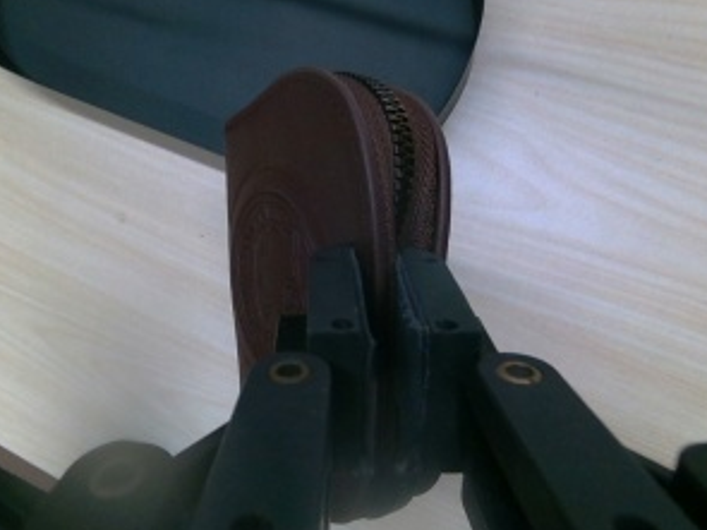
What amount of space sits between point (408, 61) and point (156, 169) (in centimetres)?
14.4

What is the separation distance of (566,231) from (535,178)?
2.9 centimetres

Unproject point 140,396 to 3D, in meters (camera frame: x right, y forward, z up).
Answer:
(-0.117, 0.280, -0.072)

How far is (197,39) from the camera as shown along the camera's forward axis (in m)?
0.273

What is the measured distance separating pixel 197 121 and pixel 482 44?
0.151 meters

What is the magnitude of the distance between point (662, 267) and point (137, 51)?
28.8 cm

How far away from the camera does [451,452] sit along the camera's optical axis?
3.07 inches

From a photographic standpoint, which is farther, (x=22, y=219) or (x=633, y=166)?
(x=22, y=219)

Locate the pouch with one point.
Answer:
(334,197)

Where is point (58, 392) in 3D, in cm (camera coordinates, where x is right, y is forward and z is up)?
(-16.7, 28.6, -7.2)

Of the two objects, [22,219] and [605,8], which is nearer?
[605,8]

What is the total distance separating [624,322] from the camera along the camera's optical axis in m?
0.249

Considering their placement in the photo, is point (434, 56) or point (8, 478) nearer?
point (434, 56)

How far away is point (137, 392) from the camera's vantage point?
280 mm

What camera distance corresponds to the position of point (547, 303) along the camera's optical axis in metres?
0.253

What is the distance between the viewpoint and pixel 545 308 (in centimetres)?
25.4

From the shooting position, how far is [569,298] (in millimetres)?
252

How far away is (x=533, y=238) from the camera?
25.4 cm
